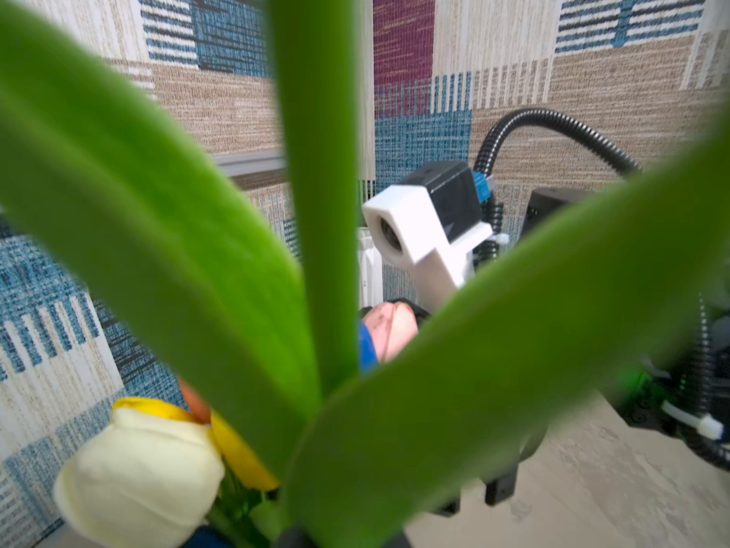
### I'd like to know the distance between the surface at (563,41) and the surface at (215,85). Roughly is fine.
about 22 inches

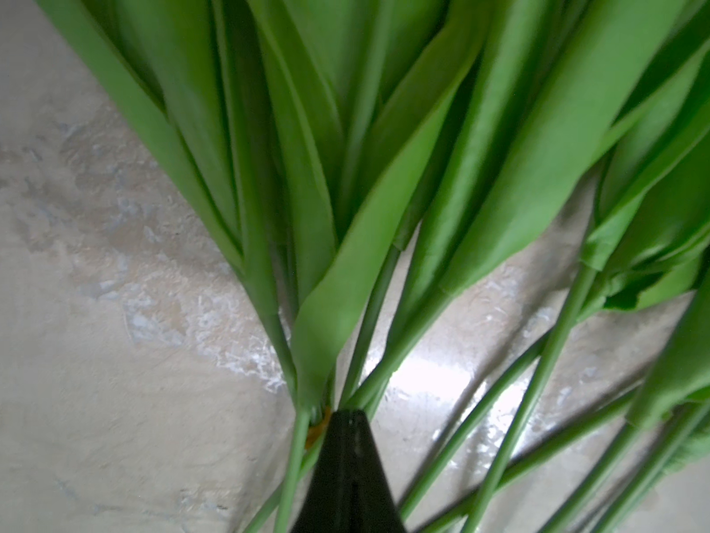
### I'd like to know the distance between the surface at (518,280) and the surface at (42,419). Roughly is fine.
about 8 inches

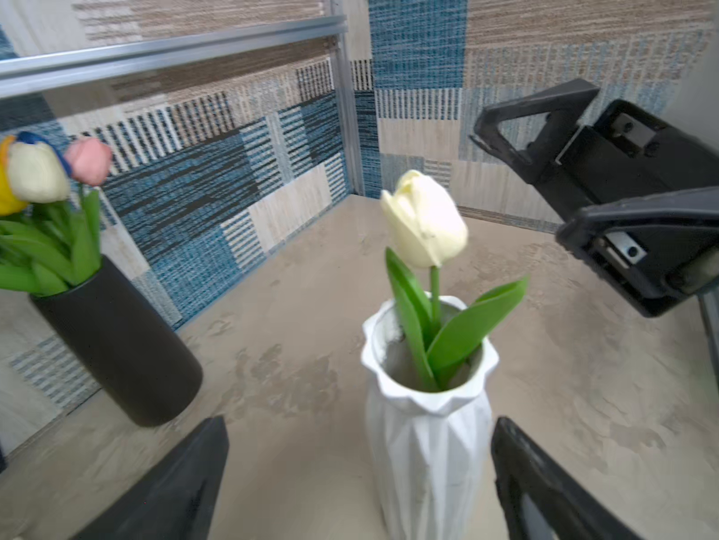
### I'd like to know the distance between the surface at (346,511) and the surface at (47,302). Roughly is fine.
about 14 inches

